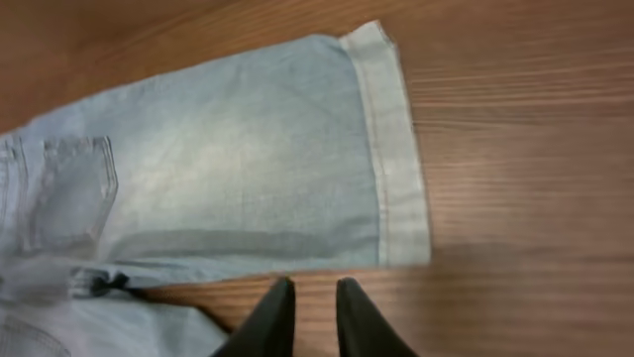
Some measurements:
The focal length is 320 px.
Let me know the depth of the spot at x=552, y=42. Use a full sentence.
The camera's distance to the spot at x=552, y=42 comes out to 22.1 centimeters.
Does the spot at x=219, y=287 or the spot at x=19, y=68 sit farther from the camera? Use a full sentence.
Of the spot at x=219, y=287 and the spot at x=19, y=68, the one with the larger depth is the spot at x=19, y=68.
Camera-wise, the spot at x=368, y=238 or the leg at x=228, y=158, which is closer? Use a full sentence.
Between the spot at x=368, y=238 and the leg at x=228, y=158, the one more in the foreground is the spot at x=368, y=238.
Can you tell if the spot at x=244, y=118 is more than 60 centimeters away from the camera? Write 1 for yes and 0 for no.
0
From this vantage point, how far off is the spot at x=335, y=103? Use a full sentence.
The depth of the spot at x=335, y=103 is 27.4 centimeters.
